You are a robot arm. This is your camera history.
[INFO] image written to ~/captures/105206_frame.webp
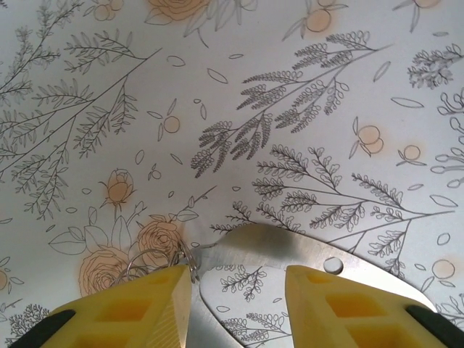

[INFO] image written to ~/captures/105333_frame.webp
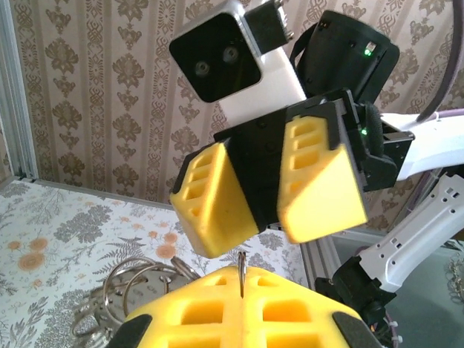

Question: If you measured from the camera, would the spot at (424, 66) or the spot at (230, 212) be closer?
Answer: spot at (230, 212)

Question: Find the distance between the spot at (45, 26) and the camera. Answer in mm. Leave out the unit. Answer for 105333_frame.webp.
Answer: 589

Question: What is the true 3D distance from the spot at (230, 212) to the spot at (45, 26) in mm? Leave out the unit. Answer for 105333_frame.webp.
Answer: 667

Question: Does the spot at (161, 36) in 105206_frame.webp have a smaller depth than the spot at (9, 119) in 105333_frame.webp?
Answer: Yep

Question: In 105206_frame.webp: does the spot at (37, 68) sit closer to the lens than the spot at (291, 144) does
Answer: Nope

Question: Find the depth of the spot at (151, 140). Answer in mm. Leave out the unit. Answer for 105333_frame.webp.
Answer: 707

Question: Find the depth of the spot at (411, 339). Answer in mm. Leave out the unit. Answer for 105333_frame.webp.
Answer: 539

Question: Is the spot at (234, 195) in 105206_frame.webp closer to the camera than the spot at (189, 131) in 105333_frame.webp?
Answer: Yep

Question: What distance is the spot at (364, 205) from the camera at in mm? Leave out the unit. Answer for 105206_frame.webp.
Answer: 134

